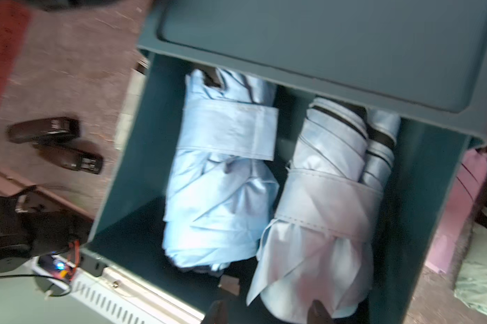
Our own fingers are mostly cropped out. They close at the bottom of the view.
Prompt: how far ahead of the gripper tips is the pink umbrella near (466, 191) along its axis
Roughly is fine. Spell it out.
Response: One hundred seventy-one millimetres.

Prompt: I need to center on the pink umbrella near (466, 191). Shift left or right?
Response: Right.

